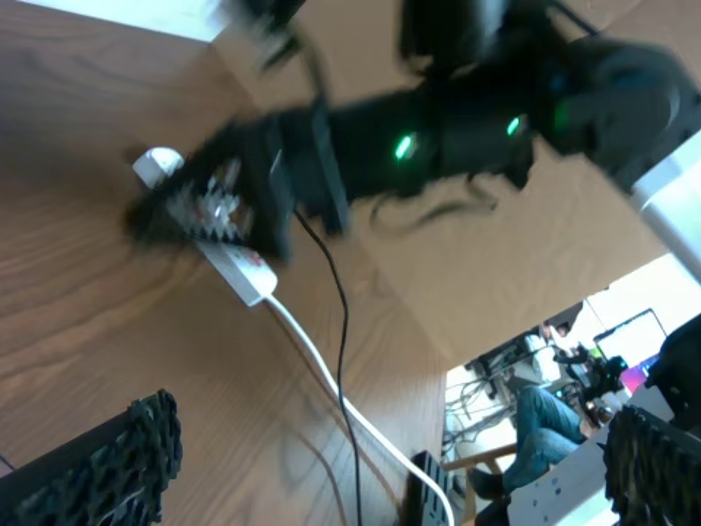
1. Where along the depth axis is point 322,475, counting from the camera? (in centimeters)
Point 322,475 sits about 51.5 cm away.
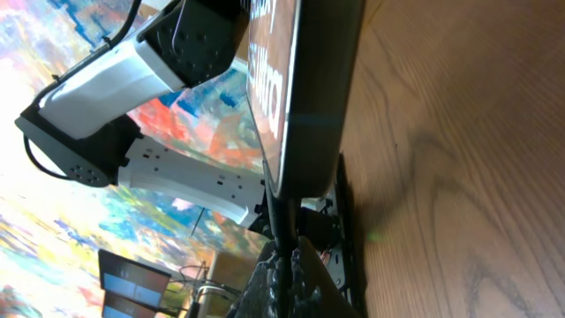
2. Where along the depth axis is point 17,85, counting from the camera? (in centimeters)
Point 17,85 sits about 99.3 cm away.
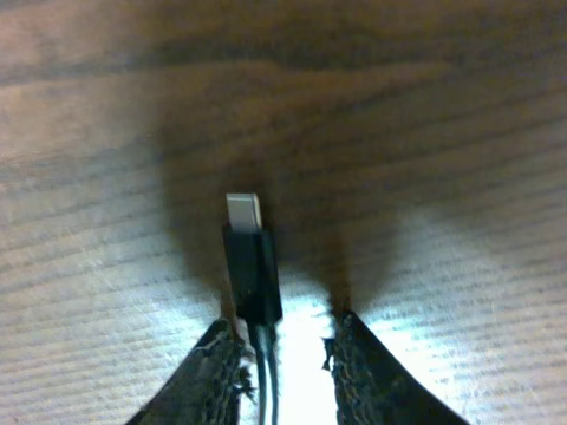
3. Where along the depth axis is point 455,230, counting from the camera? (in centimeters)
Point 455,230 sits about 8.5 cm away.
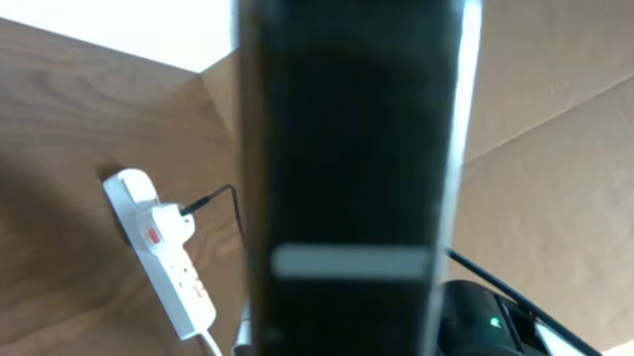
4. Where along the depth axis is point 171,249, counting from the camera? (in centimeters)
Point 171,249 sits about 56.6 cm away.
